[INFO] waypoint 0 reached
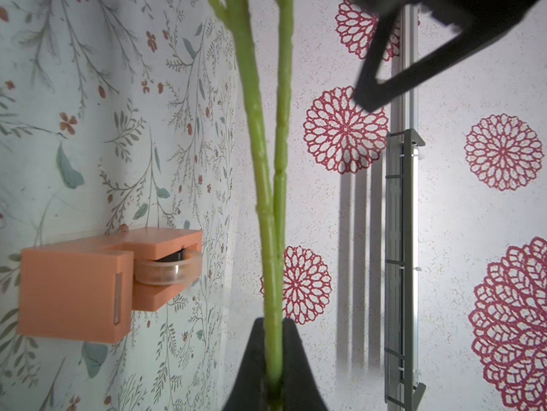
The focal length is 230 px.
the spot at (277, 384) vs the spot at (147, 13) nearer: spot at (277, 384)
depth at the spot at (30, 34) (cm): 12.5
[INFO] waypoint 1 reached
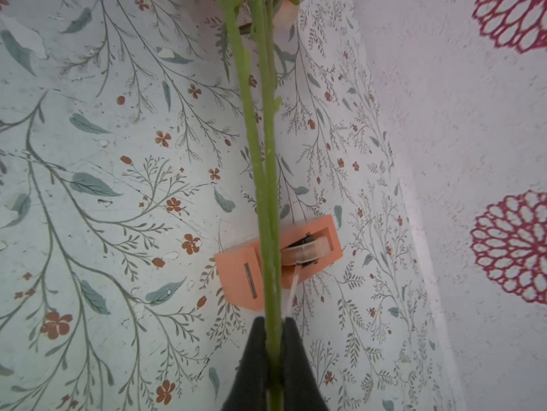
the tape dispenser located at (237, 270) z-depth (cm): 18.4
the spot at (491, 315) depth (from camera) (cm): 41.6
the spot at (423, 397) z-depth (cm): 38.0
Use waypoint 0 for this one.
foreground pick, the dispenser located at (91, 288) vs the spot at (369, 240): dispenser located at (91, 288)
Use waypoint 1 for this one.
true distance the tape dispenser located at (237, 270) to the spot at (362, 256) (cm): 23.9
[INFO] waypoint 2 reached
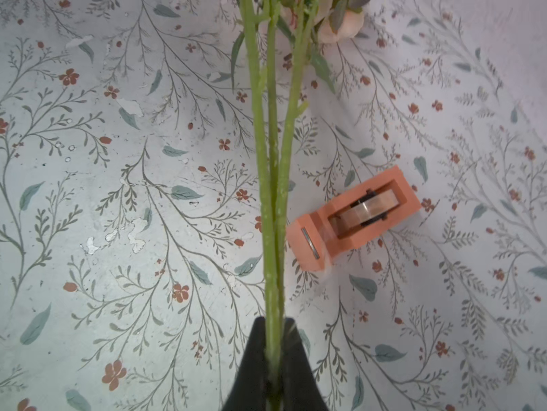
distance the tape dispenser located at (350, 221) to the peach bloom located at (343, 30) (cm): 24.2
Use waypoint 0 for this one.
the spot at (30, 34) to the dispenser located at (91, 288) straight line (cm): 13.3
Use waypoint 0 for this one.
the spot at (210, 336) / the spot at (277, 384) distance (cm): 44.2
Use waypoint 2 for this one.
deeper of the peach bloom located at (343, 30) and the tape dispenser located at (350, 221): peach bloom
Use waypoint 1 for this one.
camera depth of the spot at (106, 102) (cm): 19.0
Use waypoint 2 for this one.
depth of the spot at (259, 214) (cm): 24.3
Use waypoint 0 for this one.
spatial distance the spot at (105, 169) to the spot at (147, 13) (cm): 15.0
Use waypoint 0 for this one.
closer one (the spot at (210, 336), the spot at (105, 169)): spot at (105, 169)
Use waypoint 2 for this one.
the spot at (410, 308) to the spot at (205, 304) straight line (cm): 21.0
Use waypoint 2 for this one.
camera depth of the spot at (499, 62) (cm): 36.0
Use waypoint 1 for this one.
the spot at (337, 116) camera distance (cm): 38.4
